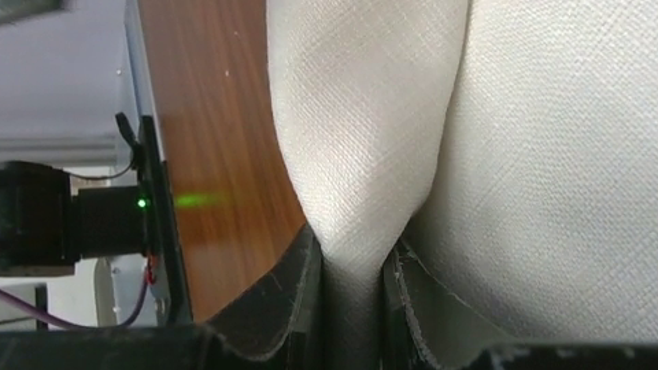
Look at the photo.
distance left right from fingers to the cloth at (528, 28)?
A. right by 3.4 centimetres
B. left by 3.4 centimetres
A.

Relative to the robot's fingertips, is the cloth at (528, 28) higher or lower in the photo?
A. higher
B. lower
A.

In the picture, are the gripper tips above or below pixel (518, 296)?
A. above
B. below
A.

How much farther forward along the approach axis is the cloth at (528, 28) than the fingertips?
0.8 centimetres.

